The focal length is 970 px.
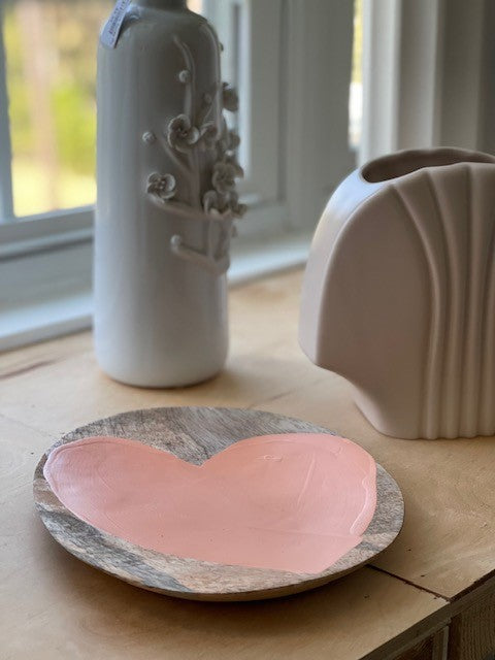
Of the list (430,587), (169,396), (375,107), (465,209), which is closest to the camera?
(430,587)

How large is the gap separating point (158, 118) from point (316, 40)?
0.52 m

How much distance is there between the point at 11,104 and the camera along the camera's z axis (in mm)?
1029

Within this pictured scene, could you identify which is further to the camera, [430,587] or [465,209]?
[465,209]

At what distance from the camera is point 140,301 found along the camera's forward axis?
2.49 feet

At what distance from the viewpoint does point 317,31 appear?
46.4 inches

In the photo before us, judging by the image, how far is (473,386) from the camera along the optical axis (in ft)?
2.30

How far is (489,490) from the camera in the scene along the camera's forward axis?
64 cm

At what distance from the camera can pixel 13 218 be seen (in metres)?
1.04

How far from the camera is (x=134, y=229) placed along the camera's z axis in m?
0.74

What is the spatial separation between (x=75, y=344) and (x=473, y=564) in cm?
47

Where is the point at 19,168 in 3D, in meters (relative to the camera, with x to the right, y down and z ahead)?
(-0.25, -0.18, 1.06)

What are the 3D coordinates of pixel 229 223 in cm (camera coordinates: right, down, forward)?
(-1, -8, 77)

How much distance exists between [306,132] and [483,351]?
1.92 feet

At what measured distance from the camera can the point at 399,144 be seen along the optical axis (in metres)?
1.04

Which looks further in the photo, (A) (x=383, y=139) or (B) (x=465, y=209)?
(A) (x=383, y=139)

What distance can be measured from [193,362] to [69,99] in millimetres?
465

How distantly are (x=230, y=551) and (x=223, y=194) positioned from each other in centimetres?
31

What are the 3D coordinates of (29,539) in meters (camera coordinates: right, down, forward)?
(-0.13, 0.12, 0.57)

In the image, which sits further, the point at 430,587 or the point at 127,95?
the point at 127,95

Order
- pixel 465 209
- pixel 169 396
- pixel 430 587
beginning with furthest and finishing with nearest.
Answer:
pixel 169 396, pixel 465 209, pixel 430 587

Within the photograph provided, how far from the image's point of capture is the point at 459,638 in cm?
54

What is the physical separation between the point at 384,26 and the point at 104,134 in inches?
15.9
